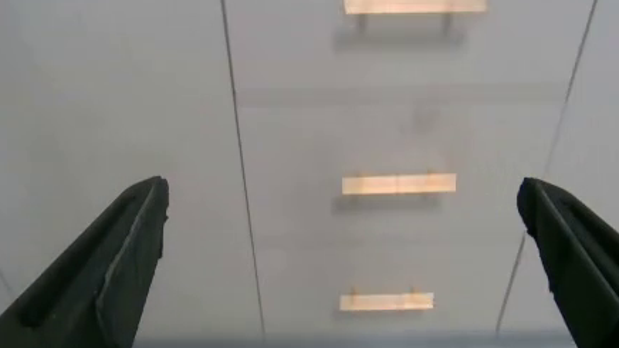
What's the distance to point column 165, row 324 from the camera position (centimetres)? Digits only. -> 80.1
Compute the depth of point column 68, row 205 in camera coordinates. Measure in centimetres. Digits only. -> 65.5
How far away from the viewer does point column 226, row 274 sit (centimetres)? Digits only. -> 73.5
